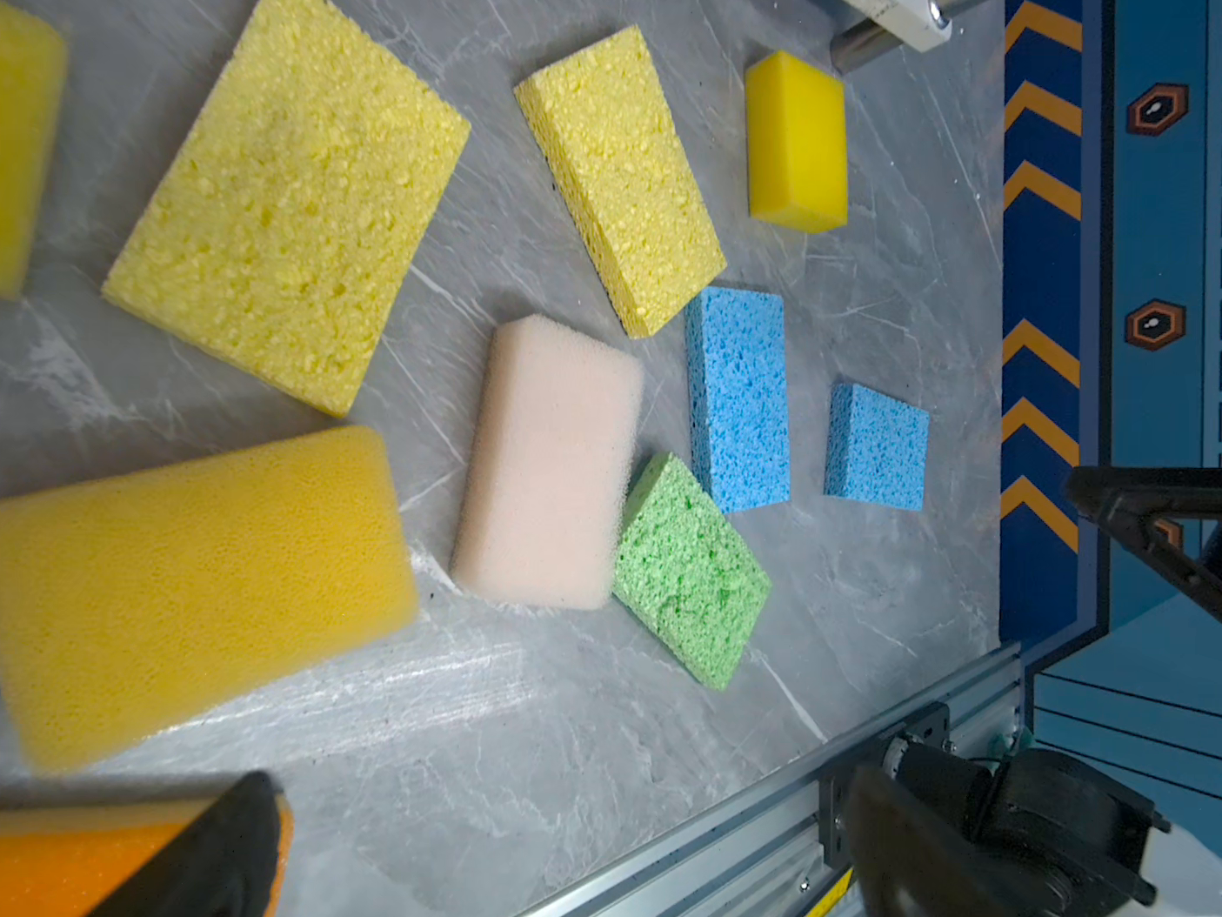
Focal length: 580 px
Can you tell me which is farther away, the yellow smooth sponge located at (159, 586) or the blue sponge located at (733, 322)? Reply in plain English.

I'd go with the blue sponge.

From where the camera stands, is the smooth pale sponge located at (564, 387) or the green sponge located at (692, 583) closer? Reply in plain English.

Pretty sure it's the smooth pale sponge.

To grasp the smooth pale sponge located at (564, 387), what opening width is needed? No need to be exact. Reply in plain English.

Around 3 inches across.

